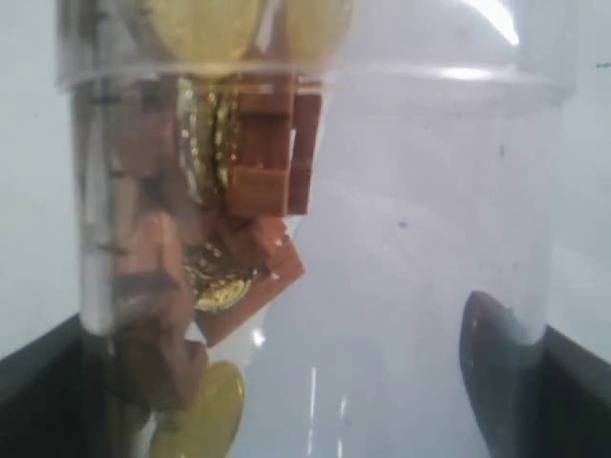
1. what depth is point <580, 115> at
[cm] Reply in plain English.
It's about 44.6 cm away.
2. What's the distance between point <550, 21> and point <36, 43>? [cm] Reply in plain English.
approx 43.5 cm
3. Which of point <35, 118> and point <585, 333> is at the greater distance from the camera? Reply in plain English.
My answer is point <585, 333>.
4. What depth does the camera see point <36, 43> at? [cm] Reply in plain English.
Maybe 24.7 cm.
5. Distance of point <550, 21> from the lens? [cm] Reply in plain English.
About 45.1 cm.
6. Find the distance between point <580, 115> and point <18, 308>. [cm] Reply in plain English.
Roughly 48.3 cm.
